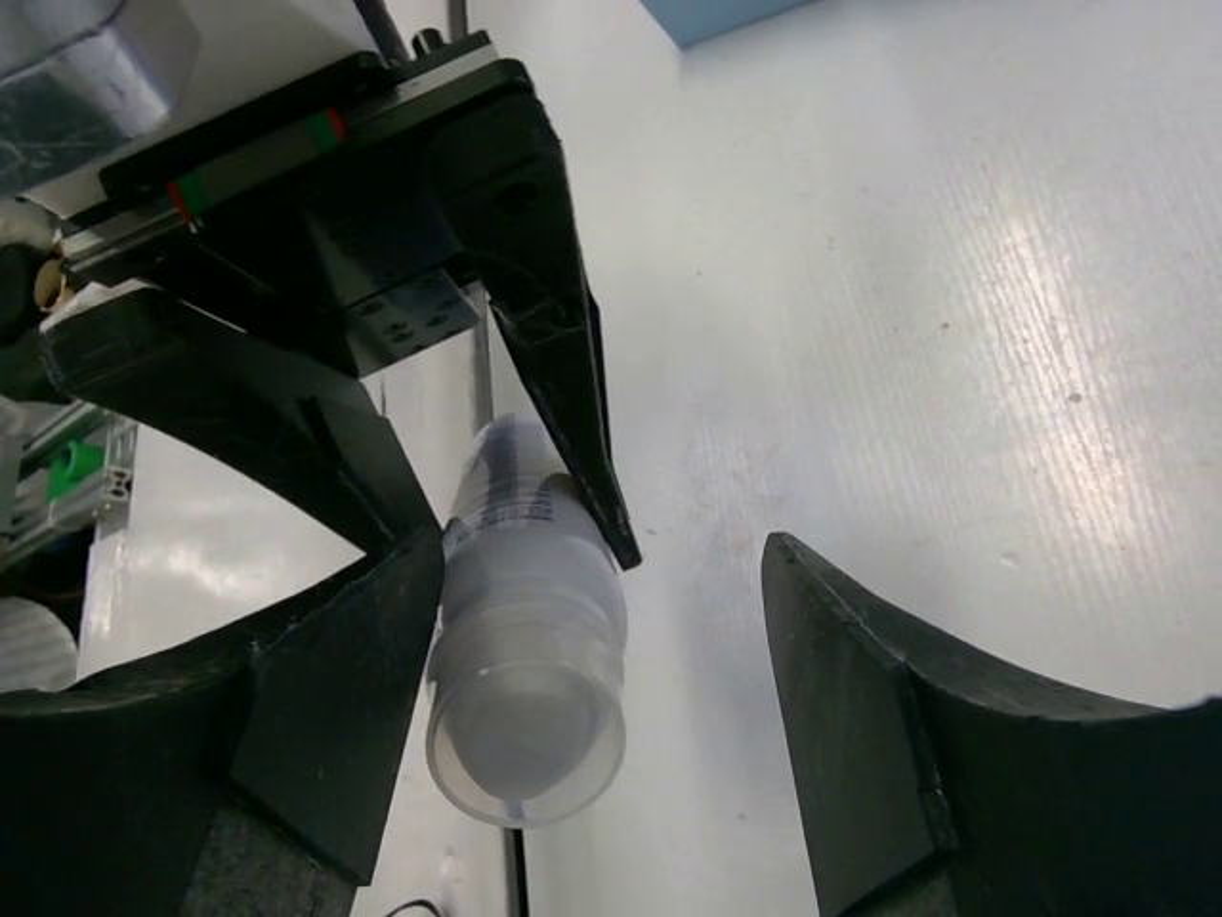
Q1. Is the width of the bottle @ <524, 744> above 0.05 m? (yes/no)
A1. No

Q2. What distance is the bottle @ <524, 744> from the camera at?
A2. 0.124 m

